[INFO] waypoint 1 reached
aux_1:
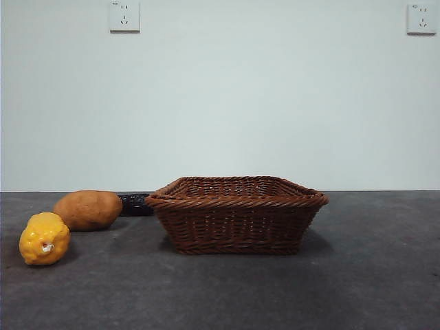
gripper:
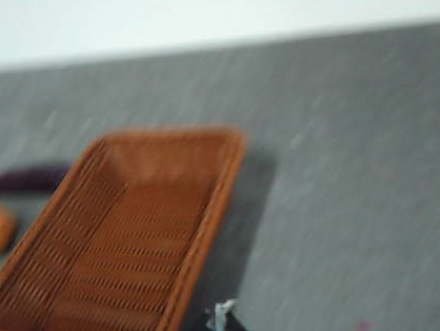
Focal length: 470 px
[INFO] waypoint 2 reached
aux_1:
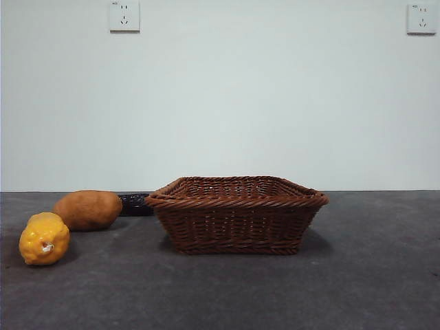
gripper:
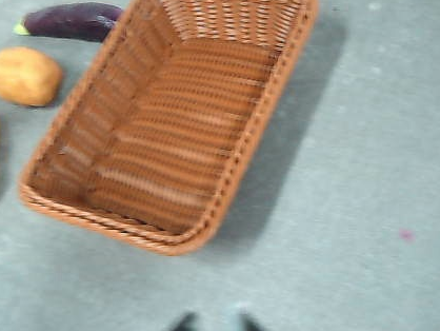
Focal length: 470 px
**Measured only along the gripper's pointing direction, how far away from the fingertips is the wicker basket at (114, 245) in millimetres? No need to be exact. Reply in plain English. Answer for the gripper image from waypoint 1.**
Only counting the approach direction, the wicker basket at (114, 245) is forward of the fingertip plane by 345 mm.

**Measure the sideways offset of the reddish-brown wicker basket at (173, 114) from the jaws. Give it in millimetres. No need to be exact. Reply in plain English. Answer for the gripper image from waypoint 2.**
In the left-right direction, the reddish-brown wicker basket at (173, 114) is displaced from the claw by 48 mm left.

